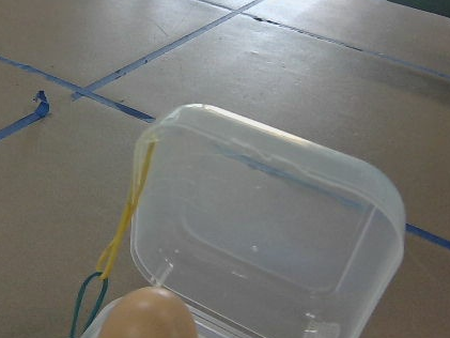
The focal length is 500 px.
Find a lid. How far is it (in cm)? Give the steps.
Position in the image: (267, 230)
Edge pixels: (133, 186), (390, 282)
Apparent size = √((390 − 133)² + (282 − 186)²) = 274 px
Actual size ≈ 11.1 cm
Distance from the camera = focal length × actual size / apparent size = 500 × 11.1 / 274 = 20.3 cm
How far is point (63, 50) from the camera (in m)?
0.569
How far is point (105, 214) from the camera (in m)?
0.340
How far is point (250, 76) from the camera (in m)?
0.591
